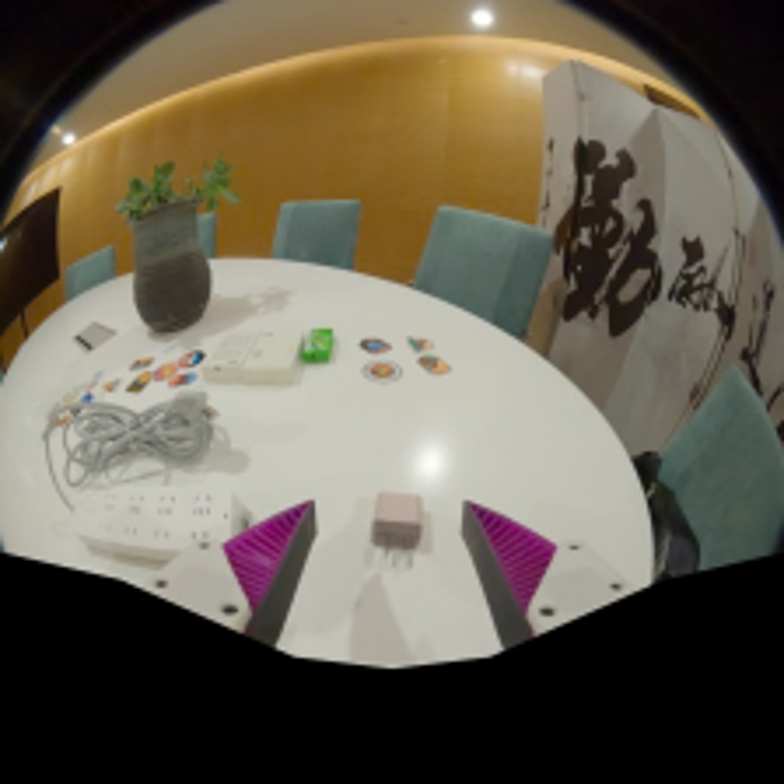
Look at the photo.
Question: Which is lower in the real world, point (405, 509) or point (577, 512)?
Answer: Point (577, 512)

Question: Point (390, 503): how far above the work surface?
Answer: 28 mm

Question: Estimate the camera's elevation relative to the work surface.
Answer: 255 mm

